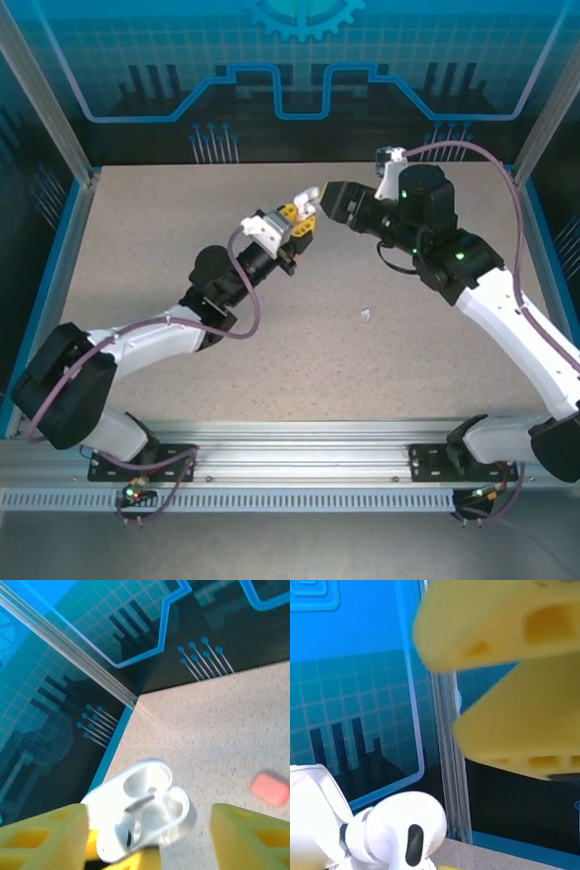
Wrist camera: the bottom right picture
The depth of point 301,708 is 57.0 centimetres.
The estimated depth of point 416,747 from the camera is 77.5 centimetres.
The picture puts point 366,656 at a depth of 67.4 centimetres.
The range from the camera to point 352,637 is 64.8 centimetres.
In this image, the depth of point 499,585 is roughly 7.1 centimetres.
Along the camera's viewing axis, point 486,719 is 13.6 centimetres out.
